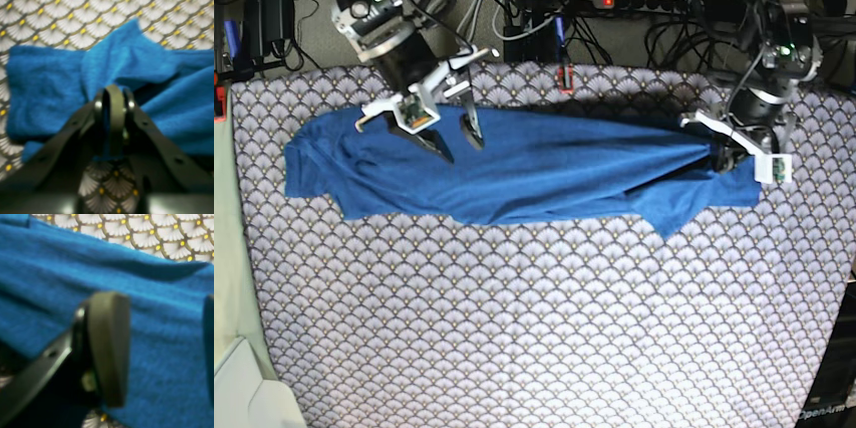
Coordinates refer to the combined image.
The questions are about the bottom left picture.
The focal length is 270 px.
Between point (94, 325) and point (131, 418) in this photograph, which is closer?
point (94, 325)

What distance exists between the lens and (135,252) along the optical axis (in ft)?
0.94

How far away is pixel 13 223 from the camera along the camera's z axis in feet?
1.06

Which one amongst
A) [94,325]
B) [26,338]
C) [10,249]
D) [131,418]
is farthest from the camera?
[10,249]

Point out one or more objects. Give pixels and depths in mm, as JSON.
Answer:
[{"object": "T-shirt", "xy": [55, 279], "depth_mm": 267}]

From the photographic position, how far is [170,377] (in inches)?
8.27

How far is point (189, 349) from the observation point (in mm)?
220

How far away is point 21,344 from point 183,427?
0.485 ft

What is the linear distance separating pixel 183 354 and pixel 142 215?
187mm

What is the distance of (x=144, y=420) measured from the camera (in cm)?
19.8

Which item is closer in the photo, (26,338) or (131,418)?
(131,418)

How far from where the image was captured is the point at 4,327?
0.25 metres

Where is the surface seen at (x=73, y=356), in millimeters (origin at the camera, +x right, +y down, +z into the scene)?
(-10, 11, 87)

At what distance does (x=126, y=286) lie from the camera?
26.4 cm

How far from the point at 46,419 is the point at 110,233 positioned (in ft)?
0.90

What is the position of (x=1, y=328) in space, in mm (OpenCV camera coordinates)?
(-86, 7, 255)

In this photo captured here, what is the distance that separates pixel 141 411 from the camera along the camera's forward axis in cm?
20.1

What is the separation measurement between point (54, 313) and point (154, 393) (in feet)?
0.37
